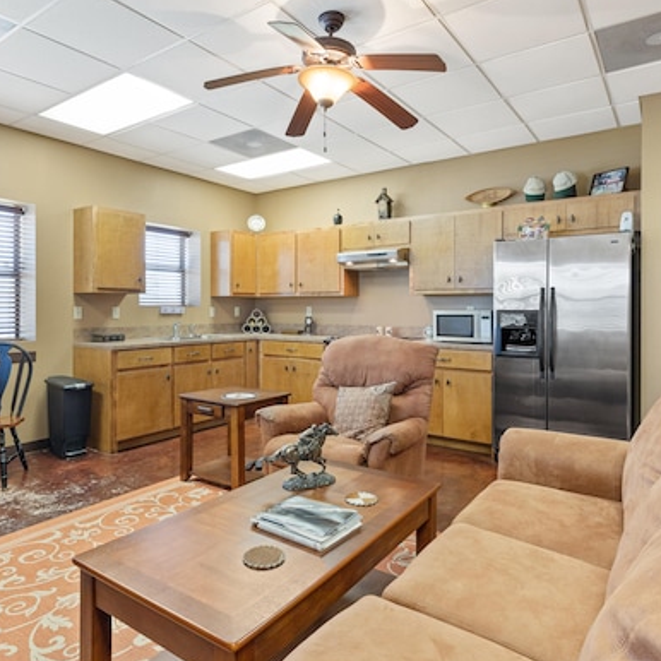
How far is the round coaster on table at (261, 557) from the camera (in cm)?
154.7
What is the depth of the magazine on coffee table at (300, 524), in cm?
177.0
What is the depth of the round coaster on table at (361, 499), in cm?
204.3
